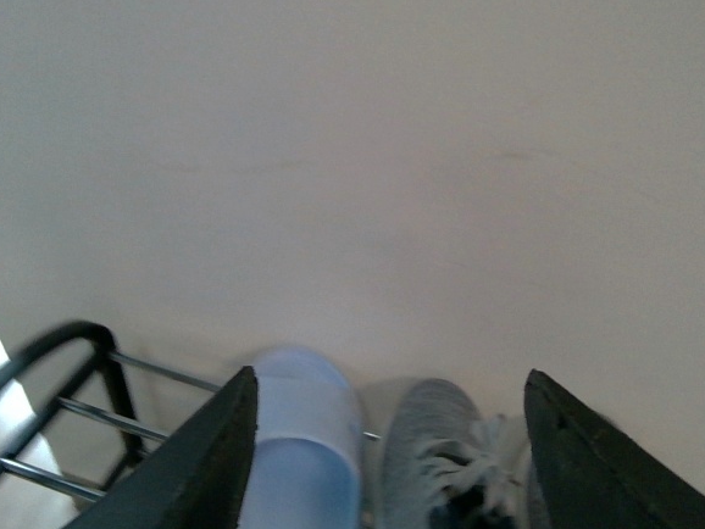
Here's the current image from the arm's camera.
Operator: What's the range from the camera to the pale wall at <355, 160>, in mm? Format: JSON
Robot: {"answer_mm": 309}
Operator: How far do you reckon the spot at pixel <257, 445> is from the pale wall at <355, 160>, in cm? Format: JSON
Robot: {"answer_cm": 21.2}
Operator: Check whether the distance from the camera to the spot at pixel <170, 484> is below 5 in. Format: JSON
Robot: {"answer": true}
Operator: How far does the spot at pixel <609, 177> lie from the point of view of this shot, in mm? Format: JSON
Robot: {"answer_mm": 281}
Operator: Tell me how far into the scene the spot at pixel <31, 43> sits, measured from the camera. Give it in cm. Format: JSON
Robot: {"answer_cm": 31.8}
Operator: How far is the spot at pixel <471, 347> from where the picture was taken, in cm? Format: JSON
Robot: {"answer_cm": 37.0}
